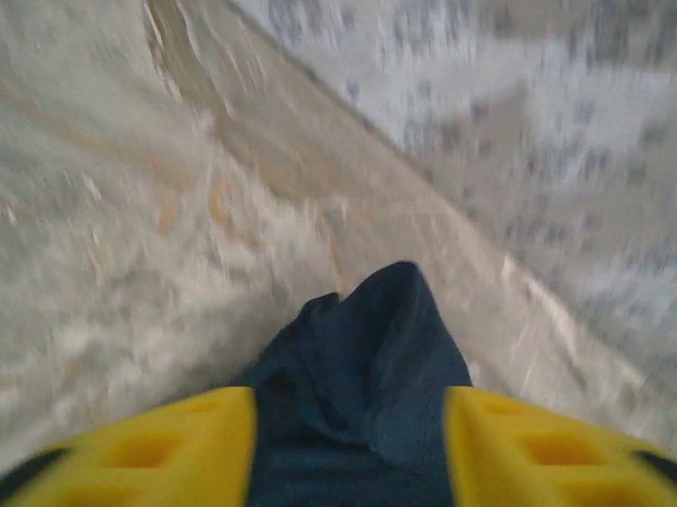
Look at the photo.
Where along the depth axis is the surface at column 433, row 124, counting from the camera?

27.0 centimetres.

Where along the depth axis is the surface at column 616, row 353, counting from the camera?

40.7 centimetres.

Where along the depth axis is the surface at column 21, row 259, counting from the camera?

20.5 centimetres.

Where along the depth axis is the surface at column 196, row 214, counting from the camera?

24.3 centimetres.

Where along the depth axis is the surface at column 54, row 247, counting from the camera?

21.1 centimetres.

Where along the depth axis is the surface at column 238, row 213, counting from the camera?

25.4 centimetres.

